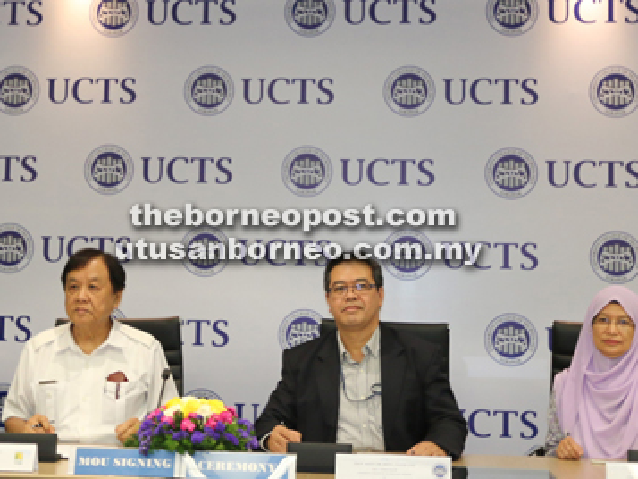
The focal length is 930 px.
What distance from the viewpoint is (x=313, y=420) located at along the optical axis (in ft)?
9.55

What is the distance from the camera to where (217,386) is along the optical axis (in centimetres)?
426

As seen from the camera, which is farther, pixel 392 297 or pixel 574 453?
pixel 392 297

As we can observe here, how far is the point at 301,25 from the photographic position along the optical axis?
4351 millimetres

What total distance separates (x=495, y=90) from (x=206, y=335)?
5.70 ft

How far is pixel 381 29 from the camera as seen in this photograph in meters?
4.32

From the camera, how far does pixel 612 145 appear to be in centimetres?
422

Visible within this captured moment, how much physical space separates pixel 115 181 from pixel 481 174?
1.69 m

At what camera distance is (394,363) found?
9.57 ft

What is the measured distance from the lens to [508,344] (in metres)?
4.18

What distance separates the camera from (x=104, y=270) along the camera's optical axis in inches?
121

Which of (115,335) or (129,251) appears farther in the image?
(129,251)

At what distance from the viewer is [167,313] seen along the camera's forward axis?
426cm

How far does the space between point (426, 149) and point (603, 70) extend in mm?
878

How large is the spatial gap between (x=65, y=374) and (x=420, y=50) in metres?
2.24

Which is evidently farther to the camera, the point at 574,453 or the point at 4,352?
the point at 4,352

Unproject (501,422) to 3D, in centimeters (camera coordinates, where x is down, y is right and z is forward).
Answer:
(82, 81, 416)

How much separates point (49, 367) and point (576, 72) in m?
2.67

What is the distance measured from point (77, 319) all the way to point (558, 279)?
219 centimetres

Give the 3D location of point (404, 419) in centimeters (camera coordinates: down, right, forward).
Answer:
(55, 26, 287)

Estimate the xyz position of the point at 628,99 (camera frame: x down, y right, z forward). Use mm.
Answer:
(-636, 1401, 4236)
